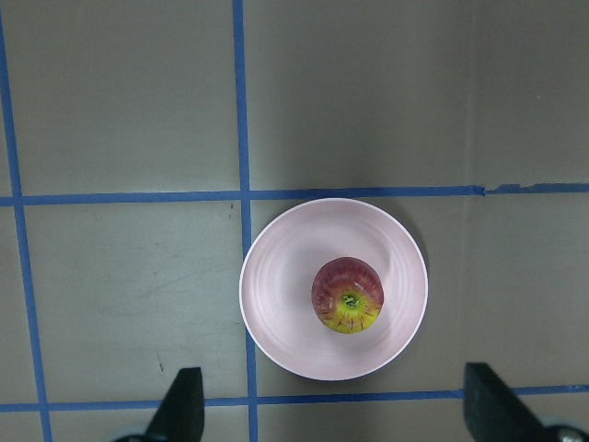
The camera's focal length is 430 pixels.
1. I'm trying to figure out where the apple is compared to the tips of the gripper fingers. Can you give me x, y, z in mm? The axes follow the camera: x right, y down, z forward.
(34, 9, 246)
